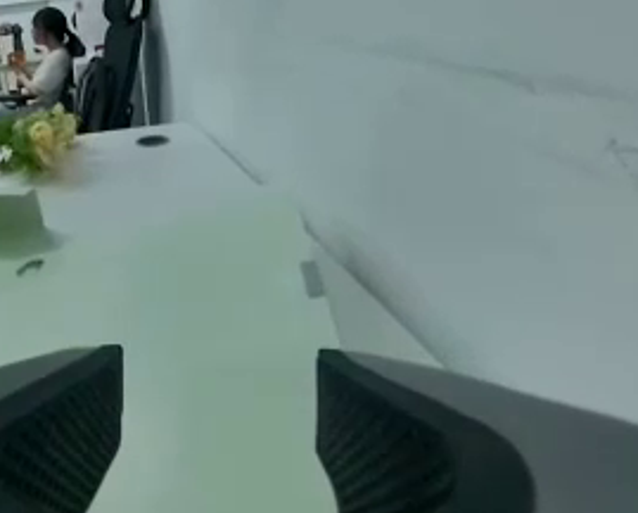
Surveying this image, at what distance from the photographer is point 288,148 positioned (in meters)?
0.44

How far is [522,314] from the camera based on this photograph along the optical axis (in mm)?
239

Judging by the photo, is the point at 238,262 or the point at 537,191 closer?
the point at 537,191

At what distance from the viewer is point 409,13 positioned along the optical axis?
236 millimetres

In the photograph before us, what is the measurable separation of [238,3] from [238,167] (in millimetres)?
258

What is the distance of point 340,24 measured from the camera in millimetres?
297

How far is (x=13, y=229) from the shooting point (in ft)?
1.02

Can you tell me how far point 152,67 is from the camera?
1.03m

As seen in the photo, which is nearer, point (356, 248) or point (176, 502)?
point (176, 502)

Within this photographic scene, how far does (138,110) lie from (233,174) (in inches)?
34.11

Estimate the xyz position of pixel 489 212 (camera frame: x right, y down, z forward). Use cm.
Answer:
(11.5, -2.6, 24.1)

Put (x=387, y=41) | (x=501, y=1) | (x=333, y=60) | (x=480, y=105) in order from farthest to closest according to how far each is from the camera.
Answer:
(x=333, y=60) → (x=387, y=41) → (x=480, y=105) → (x=501, y=1)

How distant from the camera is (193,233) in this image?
0.37 m

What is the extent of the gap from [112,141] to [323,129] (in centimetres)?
46.6

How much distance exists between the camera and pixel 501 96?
0.681ft

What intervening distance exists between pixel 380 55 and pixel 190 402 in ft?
0.96

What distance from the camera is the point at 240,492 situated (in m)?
0.17

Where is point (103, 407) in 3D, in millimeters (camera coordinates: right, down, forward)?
(-54, 43, 83)

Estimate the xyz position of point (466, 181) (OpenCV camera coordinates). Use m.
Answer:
(0.104, -0.048, 0.249)

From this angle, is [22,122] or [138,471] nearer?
[138,471]

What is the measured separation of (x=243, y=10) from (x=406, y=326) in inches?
18.27

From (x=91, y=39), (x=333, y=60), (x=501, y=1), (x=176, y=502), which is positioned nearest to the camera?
(x=176, y=502)
